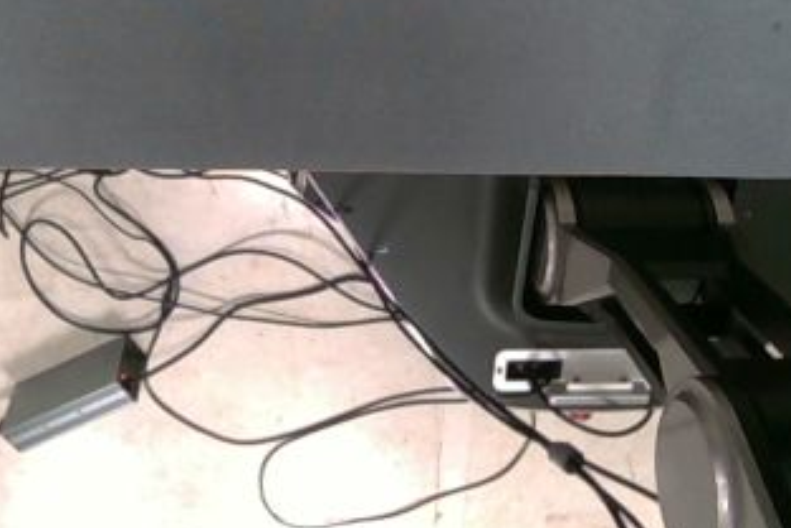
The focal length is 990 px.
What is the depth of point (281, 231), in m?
1.377
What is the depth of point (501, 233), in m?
0.958
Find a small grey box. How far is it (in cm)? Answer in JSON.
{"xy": [97, 380], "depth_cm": 144.7}
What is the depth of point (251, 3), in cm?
23.3
